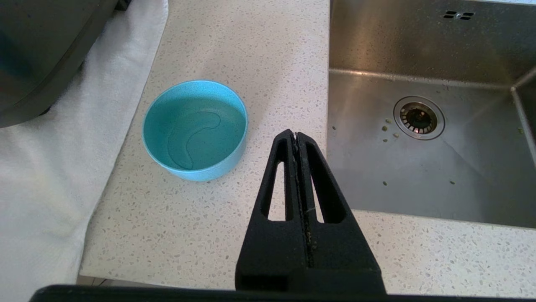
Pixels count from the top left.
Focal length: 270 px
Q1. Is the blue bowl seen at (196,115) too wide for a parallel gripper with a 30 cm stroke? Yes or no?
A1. no

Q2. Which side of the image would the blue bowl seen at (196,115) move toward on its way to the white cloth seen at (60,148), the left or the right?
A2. left

